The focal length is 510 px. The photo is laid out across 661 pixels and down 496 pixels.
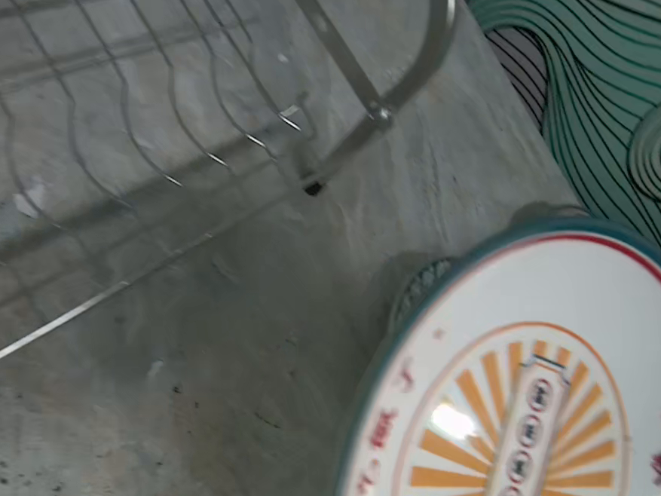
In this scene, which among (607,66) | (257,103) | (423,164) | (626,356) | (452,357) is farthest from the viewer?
(607,66)

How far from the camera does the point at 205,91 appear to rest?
0.37 m

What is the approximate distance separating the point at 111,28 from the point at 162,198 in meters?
0.12

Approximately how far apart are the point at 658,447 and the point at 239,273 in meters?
0.22

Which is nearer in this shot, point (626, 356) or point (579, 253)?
point (579, 253)

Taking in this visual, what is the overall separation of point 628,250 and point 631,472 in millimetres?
95

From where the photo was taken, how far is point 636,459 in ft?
0.82

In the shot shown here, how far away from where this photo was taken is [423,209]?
47.4cm

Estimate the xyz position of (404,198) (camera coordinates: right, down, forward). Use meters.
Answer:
(0.055, -0.035, 0.465)

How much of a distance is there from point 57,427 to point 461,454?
0.18 meters

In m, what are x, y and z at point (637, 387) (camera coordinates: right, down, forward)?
(0.124, 0.057, 0.247)

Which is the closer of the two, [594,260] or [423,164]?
[594,260]

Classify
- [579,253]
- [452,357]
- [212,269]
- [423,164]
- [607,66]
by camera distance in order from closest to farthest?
[452,357] < [579,253] < [212,269] < [423,164] < [607,66]

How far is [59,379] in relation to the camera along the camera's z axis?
0.751ft

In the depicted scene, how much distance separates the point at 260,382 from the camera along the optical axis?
305 millimetres

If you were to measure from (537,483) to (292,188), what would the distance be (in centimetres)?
23.6

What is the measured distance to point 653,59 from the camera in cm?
66.2

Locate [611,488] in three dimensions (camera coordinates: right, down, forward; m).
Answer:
(0.118, 0.100, 0.247)

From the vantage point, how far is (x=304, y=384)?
325mm

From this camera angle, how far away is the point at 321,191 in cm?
40.4

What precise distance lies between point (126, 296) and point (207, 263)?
0.06 m

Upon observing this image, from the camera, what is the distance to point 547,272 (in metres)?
0.21
